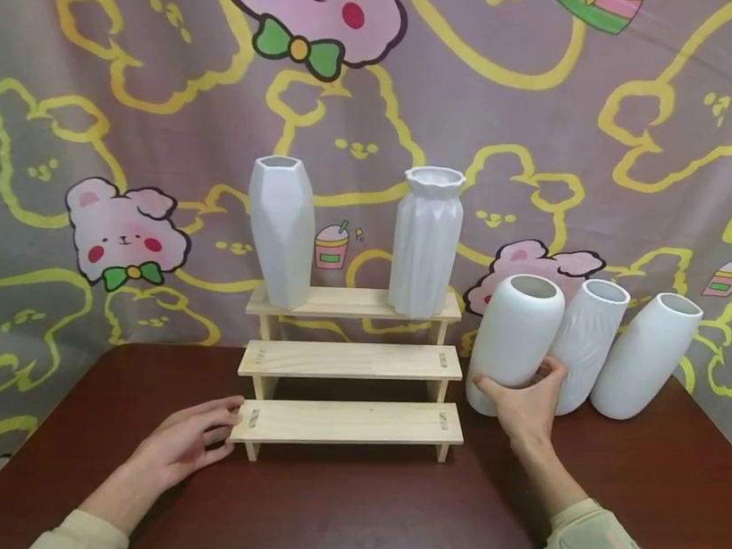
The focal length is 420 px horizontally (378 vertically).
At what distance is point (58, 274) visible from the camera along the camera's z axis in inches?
22.42

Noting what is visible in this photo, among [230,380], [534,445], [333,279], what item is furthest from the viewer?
[230,380]

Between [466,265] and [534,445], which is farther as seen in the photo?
[466,265]

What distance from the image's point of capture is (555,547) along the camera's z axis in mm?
394

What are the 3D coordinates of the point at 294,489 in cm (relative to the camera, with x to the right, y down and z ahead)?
(-9.1, 30.2, 52.8)

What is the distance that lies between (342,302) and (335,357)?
0.084 metres

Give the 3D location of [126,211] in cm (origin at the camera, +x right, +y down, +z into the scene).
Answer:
(-33.6, -9.9, 62.8)

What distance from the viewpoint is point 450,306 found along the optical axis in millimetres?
595

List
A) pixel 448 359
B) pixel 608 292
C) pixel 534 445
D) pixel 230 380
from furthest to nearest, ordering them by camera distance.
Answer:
pixel 230 380 → pixel 448 359 → pixel 608 292 → pixel 534 445

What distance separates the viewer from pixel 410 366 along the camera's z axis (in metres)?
0.562

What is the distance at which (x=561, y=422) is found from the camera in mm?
622

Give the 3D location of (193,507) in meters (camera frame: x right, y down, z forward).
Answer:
(-0.206, 0.309, 0.507)

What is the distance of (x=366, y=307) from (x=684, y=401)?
0.552m

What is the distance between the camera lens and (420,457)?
1.852 feet

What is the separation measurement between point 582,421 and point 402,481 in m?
0.305

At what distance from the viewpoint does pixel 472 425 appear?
589 millimetres

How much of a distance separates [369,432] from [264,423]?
0.445 feet

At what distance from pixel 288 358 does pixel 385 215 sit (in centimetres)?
26.3

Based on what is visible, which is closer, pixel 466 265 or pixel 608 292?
pixel 608 292

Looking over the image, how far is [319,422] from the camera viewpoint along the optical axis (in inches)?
21.54

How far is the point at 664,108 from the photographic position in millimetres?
452

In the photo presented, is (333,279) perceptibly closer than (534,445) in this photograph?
No

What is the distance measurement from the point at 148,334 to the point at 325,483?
1.389 feet
